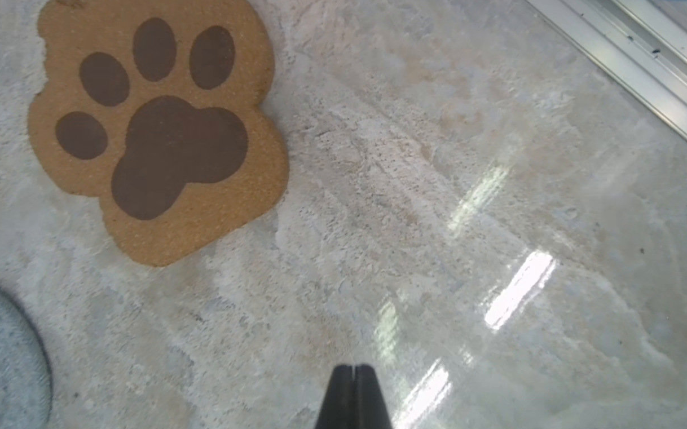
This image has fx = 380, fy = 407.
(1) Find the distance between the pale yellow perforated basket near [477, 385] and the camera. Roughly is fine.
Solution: There isn't a pale yellow perforated basket in this view.
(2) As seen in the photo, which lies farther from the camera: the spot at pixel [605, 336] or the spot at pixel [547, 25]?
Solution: The spot at pixel [605, 336]
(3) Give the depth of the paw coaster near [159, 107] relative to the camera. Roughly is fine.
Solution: 6 inches
